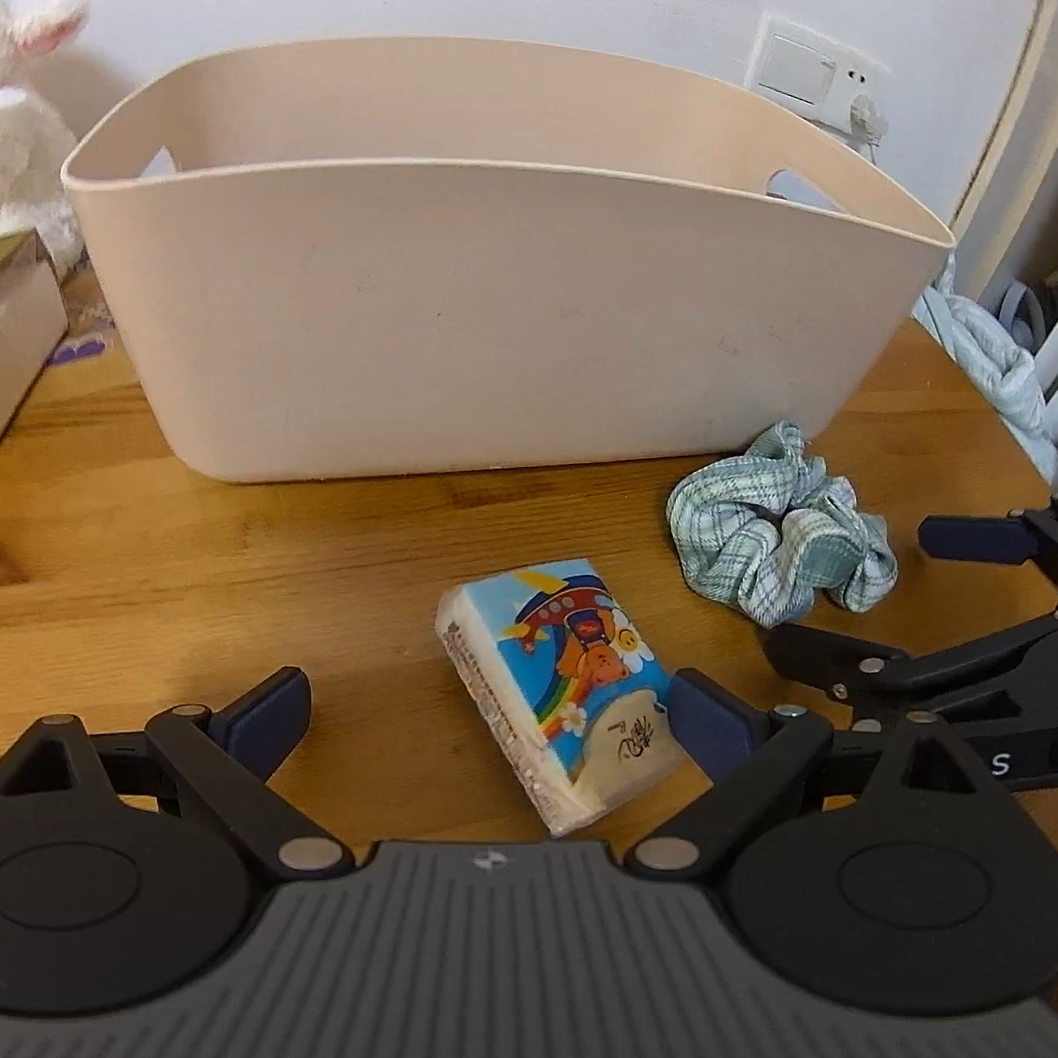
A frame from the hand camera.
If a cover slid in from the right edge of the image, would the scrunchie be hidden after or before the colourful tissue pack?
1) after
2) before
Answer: 2) before
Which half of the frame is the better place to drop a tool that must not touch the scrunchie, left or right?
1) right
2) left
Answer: 2) left
